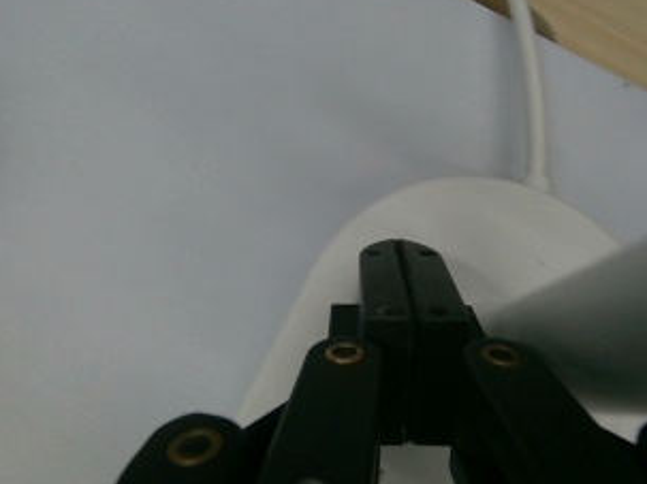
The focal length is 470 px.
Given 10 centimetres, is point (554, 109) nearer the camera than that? No
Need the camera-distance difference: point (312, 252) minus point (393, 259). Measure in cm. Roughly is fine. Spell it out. Five centimetres
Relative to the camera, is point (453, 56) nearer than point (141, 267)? No
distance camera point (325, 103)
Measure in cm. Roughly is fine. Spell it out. Seventeen centimetres
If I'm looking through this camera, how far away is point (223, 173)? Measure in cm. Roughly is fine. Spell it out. Fifteen centimetres
